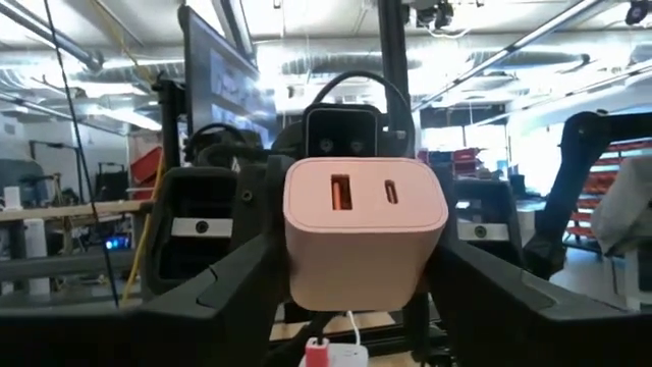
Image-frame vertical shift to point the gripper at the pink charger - up
